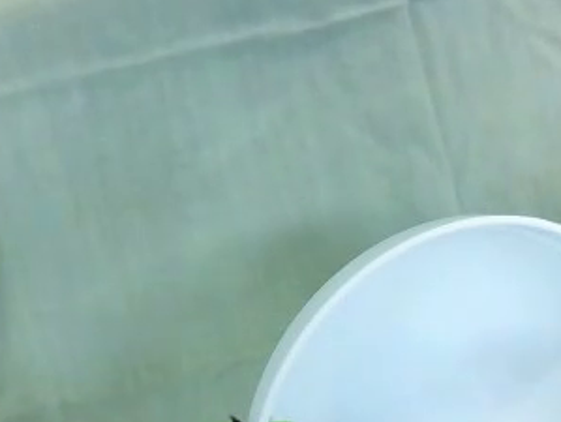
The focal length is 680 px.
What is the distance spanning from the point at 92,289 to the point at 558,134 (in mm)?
186

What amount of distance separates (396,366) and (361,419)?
1.6 cm

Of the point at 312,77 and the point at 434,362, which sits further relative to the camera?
the point at 312,77

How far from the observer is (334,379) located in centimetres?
15.8

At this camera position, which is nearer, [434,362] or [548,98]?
[434,362]

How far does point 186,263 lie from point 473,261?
97mm

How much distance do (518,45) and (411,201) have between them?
81 millimetres

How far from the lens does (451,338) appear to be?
0.165 m

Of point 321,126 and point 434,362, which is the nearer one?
point 434,362

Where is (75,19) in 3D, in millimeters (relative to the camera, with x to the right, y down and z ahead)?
(-66, -64, 212)

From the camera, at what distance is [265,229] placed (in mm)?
224

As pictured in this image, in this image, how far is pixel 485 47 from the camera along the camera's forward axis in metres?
0.253

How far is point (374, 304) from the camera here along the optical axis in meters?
0.156

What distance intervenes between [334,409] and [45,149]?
0.405 ft

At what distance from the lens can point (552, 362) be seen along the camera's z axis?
0.567 ft

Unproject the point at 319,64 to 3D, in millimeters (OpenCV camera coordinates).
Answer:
(14, -51, 234)

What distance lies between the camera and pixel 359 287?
0.151 meters

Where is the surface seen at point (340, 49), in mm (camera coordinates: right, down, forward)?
(22, -57, 236)

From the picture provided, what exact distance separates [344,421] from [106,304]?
0.091m

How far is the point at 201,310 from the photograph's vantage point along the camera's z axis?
21.8 cm

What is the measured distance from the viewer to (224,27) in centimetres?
22.4
